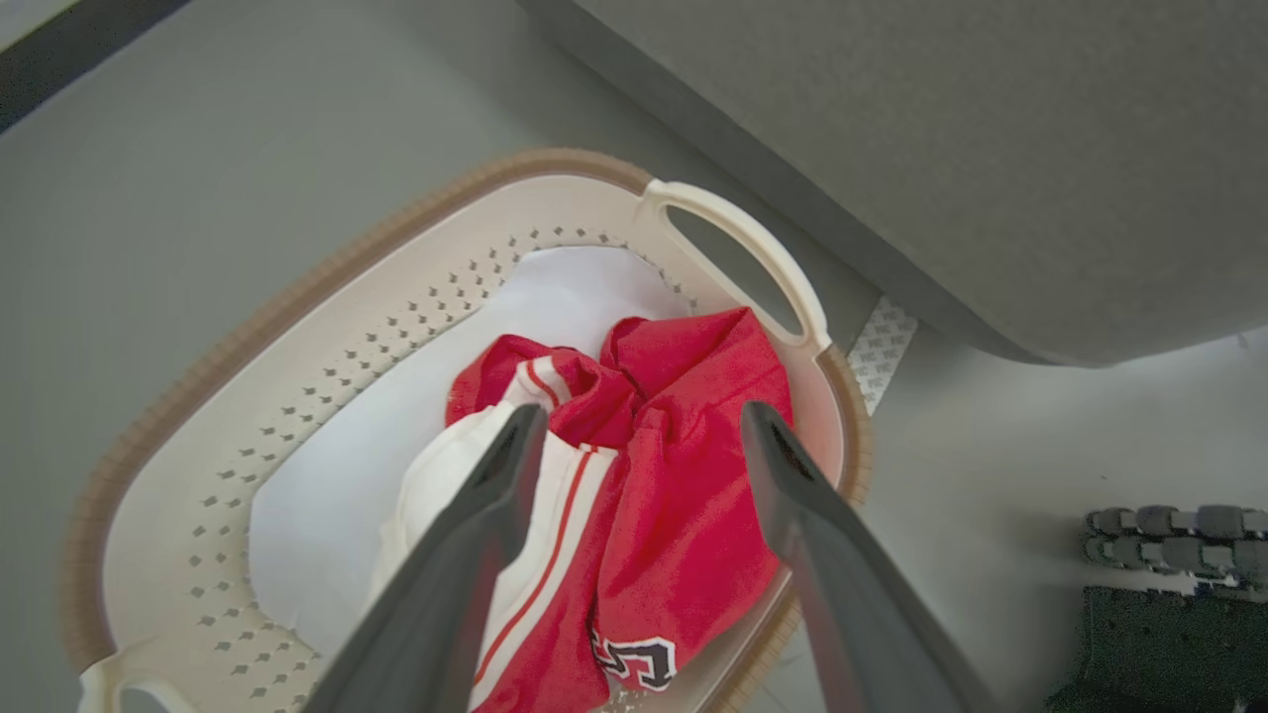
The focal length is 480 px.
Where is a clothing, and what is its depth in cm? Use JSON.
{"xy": [627, 587], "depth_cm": 19.4}
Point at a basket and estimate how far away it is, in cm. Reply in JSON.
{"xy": [173, 637], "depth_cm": 18.1}
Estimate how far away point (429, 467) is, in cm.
22.0
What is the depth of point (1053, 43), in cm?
18.3
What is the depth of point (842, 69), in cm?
23.8
